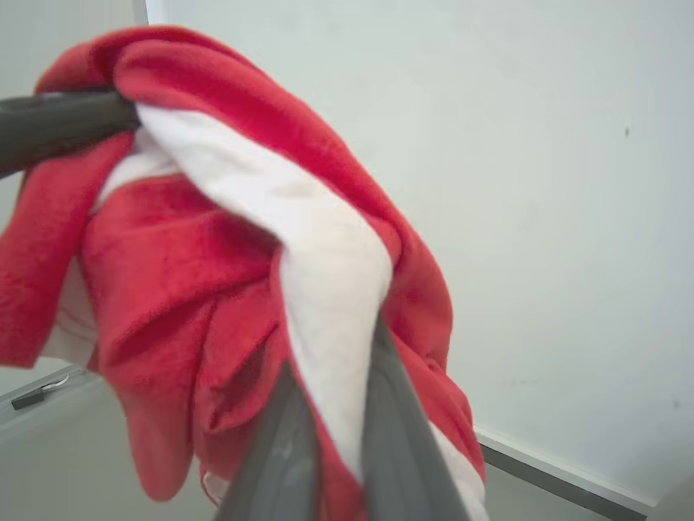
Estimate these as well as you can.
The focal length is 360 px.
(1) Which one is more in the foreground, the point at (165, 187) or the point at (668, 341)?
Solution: The point at (165, 187)
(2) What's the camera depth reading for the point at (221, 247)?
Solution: ~9.5 cm
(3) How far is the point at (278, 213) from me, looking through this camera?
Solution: ~8.7 cm
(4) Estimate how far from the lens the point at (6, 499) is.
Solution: ~58.8 cm
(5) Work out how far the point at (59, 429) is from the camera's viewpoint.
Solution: ~75.0 cm
